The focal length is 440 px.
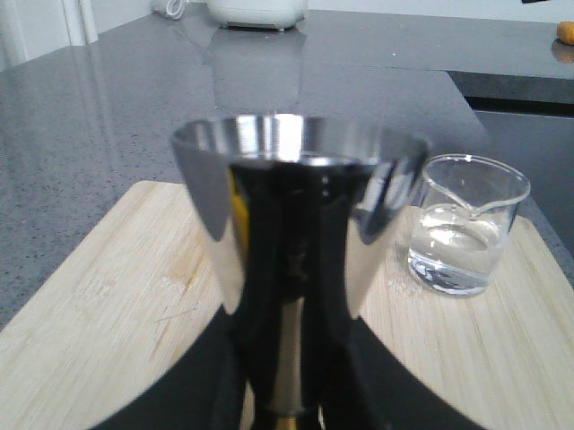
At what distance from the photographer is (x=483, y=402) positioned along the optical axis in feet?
0.588

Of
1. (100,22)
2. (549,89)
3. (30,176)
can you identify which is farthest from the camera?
(100,22)

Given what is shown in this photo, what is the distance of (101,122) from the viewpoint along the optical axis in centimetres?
46.9

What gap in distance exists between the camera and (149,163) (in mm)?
391

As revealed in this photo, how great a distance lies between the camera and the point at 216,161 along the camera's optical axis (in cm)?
6.6

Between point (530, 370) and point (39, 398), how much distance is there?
202 mm

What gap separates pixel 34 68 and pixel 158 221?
48.2 centimetres

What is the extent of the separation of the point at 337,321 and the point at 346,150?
0.073m

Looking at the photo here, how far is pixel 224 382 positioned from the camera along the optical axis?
71 millimetres

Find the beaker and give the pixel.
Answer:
(462, 225)

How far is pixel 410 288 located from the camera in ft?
0.774

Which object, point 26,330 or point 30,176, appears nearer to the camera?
point 26,330

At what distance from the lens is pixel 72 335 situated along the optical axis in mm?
199

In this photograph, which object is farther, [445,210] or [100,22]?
[100,22]

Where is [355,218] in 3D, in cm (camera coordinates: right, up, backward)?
(1.1, -0.4, -7.4)

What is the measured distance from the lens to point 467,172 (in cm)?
23.4

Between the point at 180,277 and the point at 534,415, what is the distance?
0.171 m

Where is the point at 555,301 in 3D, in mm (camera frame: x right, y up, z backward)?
(140, -54, -233)
